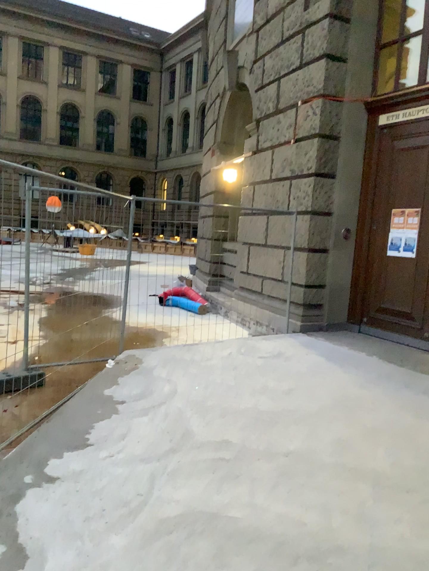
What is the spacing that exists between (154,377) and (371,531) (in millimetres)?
2438

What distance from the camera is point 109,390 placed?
3.99m

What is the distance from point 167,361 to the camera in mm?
4836

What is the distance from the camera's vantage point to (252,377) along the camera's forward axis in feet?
14.7

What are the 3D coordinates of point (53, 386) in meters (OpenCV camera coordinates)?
(-1.33, 0.89, 3.95)

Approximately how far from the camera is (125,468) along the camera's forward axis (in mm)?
2799

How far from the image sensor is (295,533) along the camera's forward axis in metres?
2.31

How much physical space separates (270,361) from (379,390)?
3.80 feet

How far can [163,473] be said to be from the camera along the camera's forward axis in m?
2.77

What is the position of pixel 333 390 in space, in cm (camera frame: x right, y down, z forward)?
(106, 99, 422)

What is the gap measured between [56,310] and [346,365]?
2919 millimetres

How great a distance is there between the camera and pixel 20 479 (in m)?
2.63

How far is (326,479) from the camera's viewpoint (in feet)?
9.15

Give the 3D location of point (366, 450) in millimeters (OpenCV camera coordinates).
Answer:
(1020, 1145, 3168)

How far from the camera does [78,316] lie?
13.5 feet

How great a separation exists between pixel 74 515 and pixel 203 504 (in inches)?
25.7

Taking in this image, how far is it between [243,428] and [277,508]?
946mm
